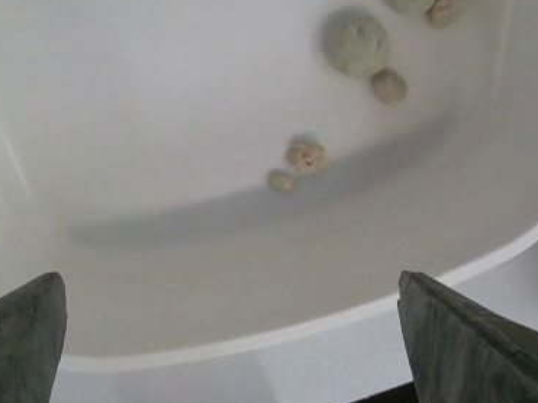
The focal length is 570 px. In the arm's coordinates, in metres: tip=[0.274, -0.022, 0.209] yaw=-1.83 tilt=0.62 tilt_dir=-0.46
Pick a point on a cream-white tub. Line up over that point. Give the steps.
Cream-white tub: at (206, 345)
Where the gripper would land: (190, 163)
Offset right in the picture ≈ 0.000 m
Offset up in the picture ≈ -0.073 m
Picture right, in the arm's axes = (cos(yaw), sin(yaw)) = (cos(-1.83), sin(-1.83)) = (-0.256, -0.967)
Picture up, in the arm's axes = (-sin(yaw), cos(yaw)) = (0.967, -0.256)
Move = offset right × picture right + offset up × picture up = 0.000 × (-0.256, -0.967) + (-0.073) × (0.967, -0.256) = (-0.071, 0.019) m
New position = tip + move = (0.274, -0.022) + (-0.071, 0.019) = (0.203, -0.003) m
Length of the move = √((-0.071)² + 0.019²) = 0.073 m
Lined up before the move (within 0.02 m)? 0.073 ≥ 0.02, so no
